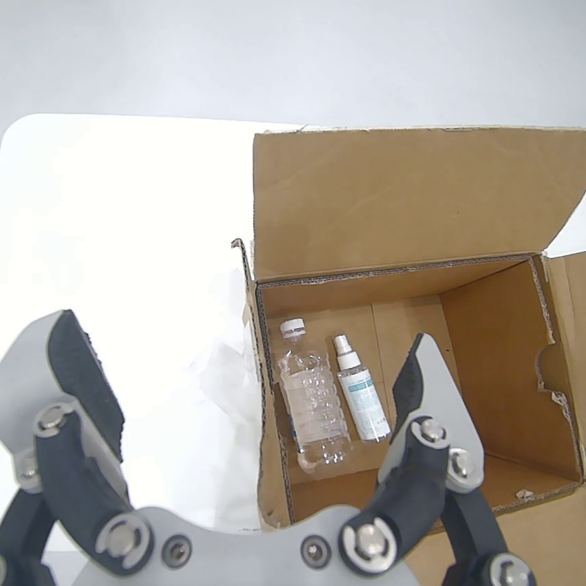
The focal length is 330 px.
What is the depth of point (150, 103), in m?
1.172
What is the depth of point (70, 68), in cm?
116.4
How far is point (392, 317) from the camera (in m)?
0.465
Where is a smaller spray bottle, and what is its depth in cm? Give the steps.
Pixel: (355, 381)
Endpoints: (338, 335), (378, 441)
Apparent size = sqrt((378 - 338)^2 + (441 - 335)^2) = 113 px
True size ≈ 14.0 cm
Distance = focal length * true size / apparent size = 330 * 14.0 / 113 = 40.9 cm
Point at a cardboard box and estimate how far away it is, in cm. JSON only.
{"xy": [383, 237], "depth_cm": 28.2}
